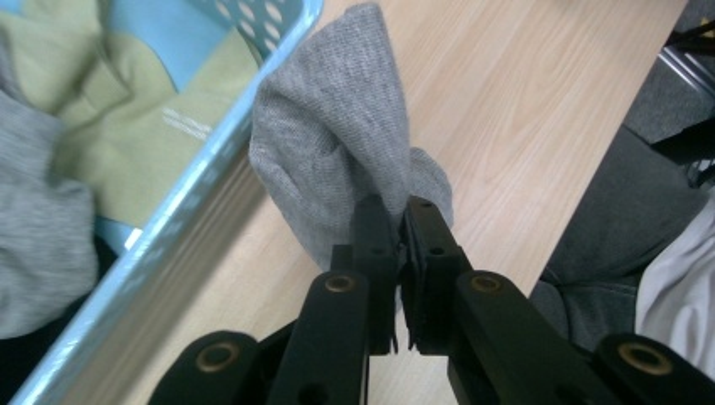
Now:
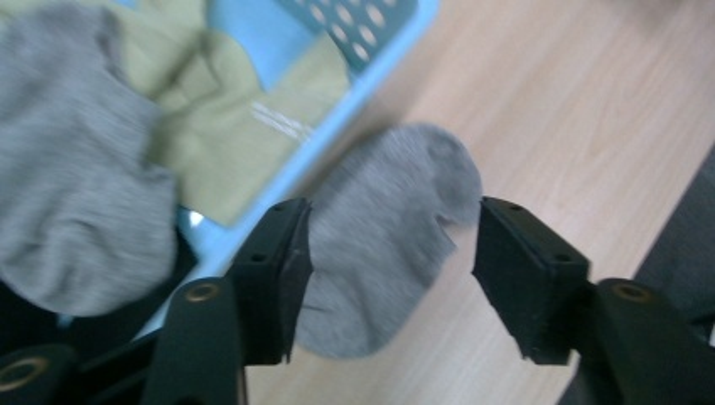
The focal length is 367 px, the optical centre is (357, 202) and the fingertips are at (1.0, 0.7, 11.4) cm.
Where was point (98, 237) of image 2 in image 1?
[11, 258]
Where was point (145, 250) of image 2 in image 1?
[66, 266]
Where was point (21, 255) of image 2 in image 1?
out of view
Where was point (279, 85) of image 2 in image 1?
[189, 88]
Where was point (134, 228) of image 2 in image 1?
[50, 246]
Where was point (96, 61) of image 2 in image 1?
out of view
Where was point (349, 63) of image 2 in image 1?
[263, 58]
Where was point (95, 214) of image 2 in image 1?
[5, 236]
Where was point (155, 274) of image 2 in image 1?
[80, 288]
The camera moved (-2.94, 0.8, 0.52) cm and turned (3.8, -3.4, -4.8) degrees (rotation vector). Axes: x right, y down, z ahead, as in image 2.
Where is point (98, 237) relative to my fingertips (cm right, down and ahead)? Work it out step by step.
Match in image 1: (11, 258)
Lens distortion: small
Corrected for the turn = (11, 258) rotated by (-3.8, 3.4, 4.8) degrees = (43, 252)
Disparity in x = 43 - 98 = -55 px
Pixels from centre = 43 - 357 = -314 px
Depth = (focal length · move right - pixels from centre · move ahead) / disparity = (367 · (-2.94) - (-314) · 0.52) / (-55) = (-1078.98 - (-163.28)) / (-55) = -915.7 / (-55) = 16.6 cm
Right of the camera = (x - centre x) · depth / focal length = (98 - 357) · 16.6 / 367 = -11.7 cm
Down from the camera = (y - centre y) · depth / focal length = (237 - 202) · 16.6 / 367 = 1.6 cm
Offset = (right, down, depth) - fingertips = (-11.7, 1.6, 16.6) - (1.0, 0.7, 11.4) = (-12.7, 0.9, 5.2) cm
Would the fingertips close on that exact spot? no
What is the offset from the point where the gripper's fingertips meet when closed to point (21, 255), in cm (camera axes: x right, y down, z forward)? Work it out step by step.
Match in image 1: out of view, so can't triangulate
Estimated depth ≈ 15.8 cm
Right of the camera = (x - centre x) · depth / focal length = (21 - 357) · 15.8 / 367 = -14.5 cm
Down from the camera = (y - centre y) · depth / focal length = (255 - 202) · 15.8 / 367 = 2.3 cm
Offset = (right, down, depth) - fingertips = (-14.5, 2.3, 15.8) - (1.0, 0.7, 11.4) = (-15.5, 1.6, 4.4) cm
Would the fingertips close on that exact spot? no
